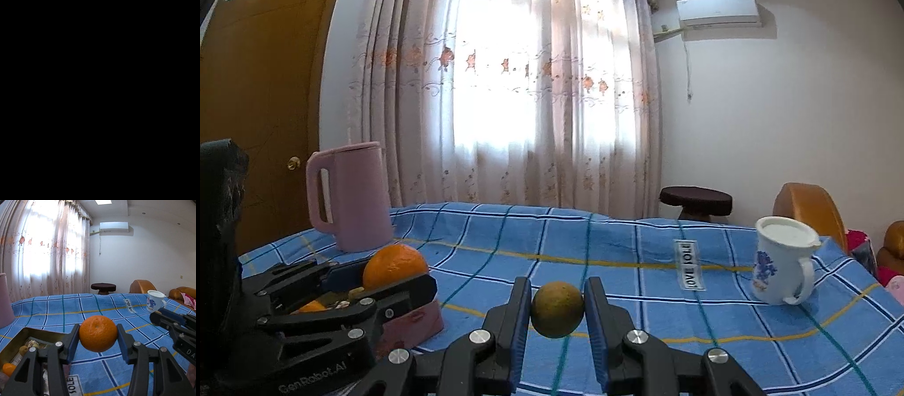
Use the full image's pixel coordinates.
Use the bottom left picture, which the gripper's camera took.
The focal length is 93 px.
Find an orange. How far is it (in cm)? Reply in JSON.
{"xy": [98, 335], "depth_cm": 9.1}
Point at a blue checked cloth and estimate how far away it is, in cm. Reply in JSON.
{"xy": [55, 308], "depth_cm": 37.6}
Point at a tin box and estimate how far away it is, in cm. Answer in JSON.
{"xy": [25, 332], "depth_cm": 18.9}
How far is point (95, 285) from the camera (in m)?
2.164
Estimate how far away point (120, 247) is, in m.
2.143
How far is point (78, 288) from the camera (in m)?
2.130
